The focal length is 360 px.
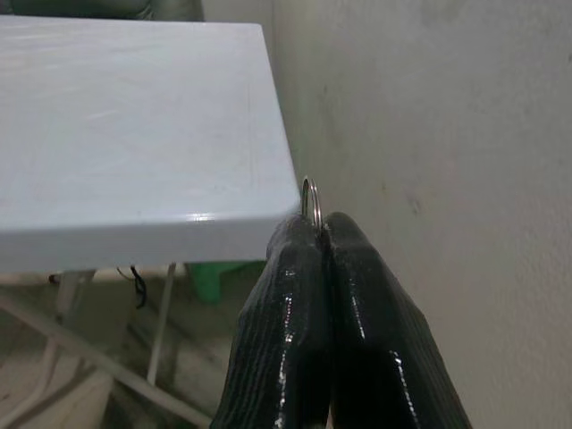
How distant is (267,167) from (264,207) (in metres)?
0.06

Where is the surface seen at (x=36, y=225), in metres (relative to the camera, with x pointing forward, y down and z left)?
(0.238, 0.010, 0.163)

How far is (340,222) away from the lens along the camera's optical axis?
0.09 m

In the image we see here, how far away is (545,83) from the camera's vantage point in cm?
22.3

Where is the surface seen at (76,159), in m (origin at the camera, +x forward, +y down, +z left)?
(0.307, -0.043, 0.176)

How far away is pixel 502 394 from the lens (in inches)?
11.29

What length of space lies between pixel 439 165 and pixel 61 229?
317 mm

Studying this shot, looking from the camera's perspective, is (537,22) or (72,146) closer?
(537,22)

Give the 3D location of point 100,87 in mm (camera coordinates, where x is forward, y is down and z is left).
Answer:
(459, -156, 232)

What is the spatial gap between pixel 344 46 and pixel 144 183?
457mm

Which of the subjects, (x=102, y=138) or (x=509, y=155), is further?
(x=102, y=138)

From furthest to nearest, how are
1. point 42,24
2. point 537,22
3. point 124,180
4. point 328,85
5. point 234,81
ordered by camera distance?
1. point 42,24
2. point 328,85
3. point 234,81
4. point 124,180
5. point 537,22

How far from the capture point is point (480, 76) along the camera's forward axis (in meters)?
0.28

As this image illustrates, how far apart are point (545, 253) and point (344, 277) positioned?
232mm

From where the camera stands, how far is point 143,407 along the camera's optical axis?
0.84 m

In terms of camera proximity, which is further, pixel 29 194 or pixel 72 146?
pixel 72 146

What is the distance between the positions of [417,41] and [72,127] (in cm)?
35.6

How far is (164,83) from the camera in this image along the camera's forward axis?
0.47m

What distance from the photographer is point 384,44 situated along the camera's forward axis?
44.9 centimetres

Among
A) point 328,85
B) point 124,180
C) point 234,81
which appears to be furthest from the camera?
point 328,85

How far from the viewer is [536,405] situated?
0.839ft

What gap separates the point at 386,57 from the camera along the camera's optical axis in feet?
1.46

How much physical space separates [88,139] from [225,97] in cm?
16.2
